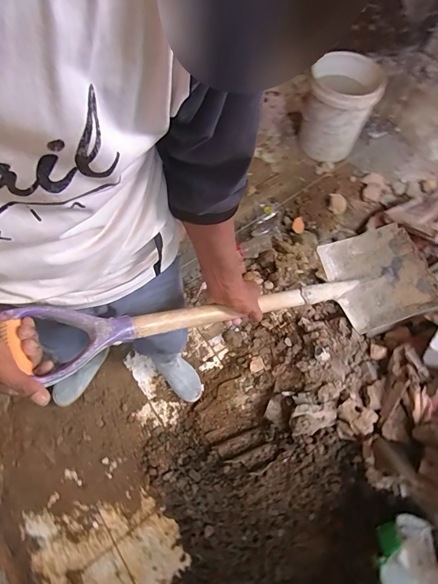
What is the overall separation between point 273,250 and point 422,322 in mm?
604

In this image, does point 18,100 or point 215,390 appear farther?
point 215,390

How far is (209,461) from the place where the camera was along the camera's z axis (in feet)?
3.701

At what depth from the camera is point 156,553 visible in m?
1.099

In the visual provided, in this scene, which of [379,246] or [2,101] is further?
[379,246]

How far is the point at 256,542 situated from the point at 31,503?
698mm

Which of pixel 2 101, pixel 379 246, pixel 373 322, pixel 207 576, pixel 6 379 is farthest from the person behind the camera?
pixel 207 576

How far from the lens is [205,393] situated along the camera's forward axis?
1286 millimetres

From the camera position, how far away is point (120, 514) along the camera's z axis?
1141mm

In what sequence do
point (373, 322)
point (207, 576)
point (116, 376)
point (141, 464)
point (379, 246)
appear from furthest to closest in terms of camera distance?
point (116, 376), point (141, 464), point (207, 576), point (379, 246), point (373, 322)

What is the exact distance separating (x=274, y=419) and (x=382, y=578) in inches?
18.75

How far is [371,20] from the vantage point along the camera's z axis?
2.070m

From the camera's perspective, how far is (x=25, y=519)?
1.117 m

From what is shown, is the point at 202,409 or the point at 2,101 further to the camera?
the point at 202,409

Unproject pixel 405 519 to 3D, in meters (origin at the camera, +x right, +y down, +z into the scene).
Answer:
(0.428, 0.523, 0.835)

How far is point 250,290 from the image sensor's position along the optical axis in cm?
63.5

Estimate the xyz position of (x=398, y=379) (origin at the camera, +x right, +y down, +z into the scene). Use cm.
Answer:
(50.3, 24.6, 101.5)

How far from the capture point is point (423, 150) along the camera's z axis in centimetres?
177.6

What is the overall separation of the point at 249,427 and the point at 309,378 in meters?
0.250

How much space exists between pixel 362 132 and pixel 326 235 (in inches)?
24.14

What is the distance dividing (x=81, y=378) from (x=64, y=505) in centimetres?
38.6

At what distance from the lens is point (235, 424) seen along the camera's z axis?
46.92 inches

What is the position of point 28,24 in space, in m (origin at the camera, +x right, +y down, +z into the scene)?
(-0.088, -0.123, 0.164)
